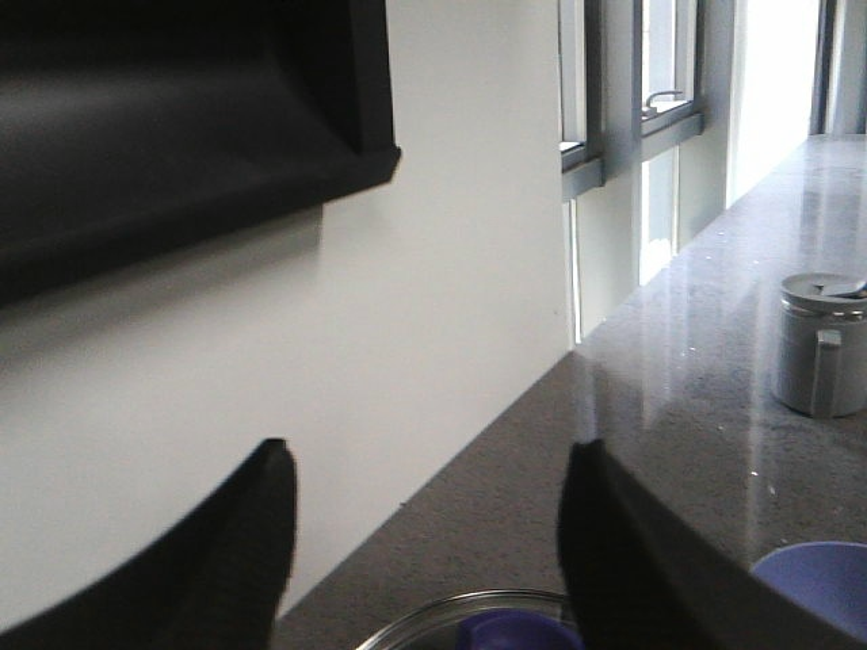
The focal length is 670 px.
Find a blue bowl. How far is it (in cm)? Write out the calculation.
Location: (501, 629)
Edges: (458, 629), (569, 629)
Apparent span = 569 − 458 = 111 px
Actual span ≈ 4.0 cm
Depth = focal length × actual span / apparent span = 670 × 4.0 / 111 = 24.1 cm
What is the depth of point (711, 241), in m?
1.199
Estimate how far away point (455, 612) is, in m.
0.300
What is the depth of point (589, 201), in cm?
163.9
